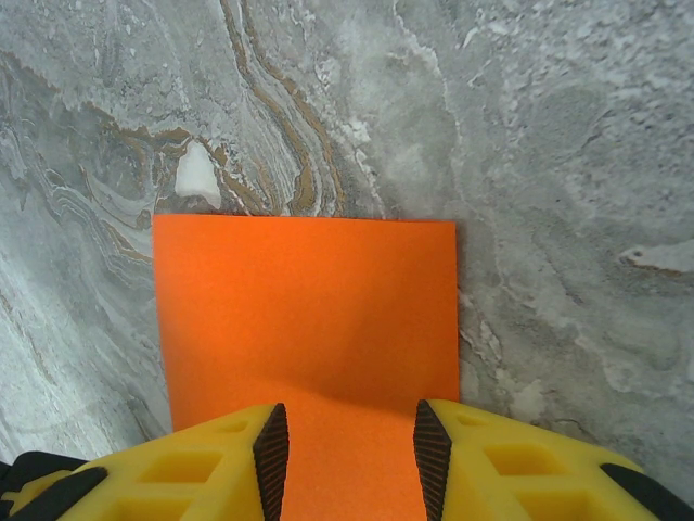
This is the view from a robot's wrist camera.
Of point column 176, row 41 and point column 471, row 266, the camera is farther from point column 176, row 41.
From the viewpoint of this photo, point column 52, row 142 is 174 mm away.
Between point column 292, row 241 and point column 471, row 266, the distance is 44 mm.
